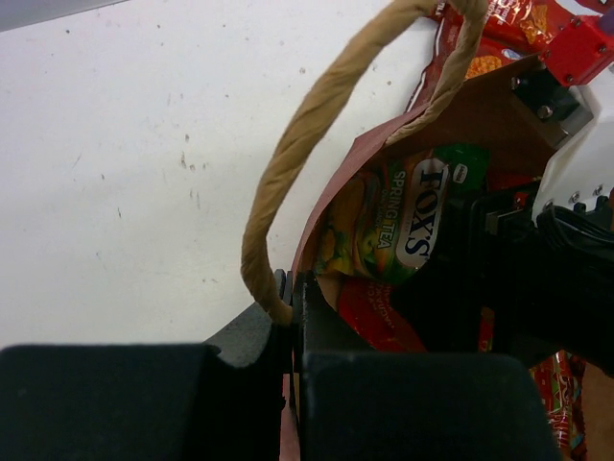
camera-to-surface at x=397, y=61 distance: 0.46 m.
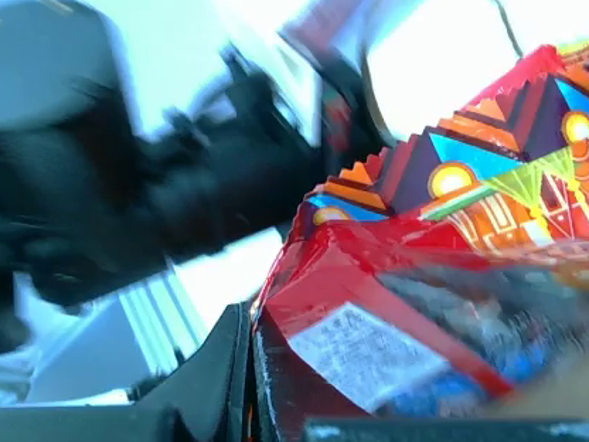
camera-to-surface at x=208, y=166 distance: 0.21 m.
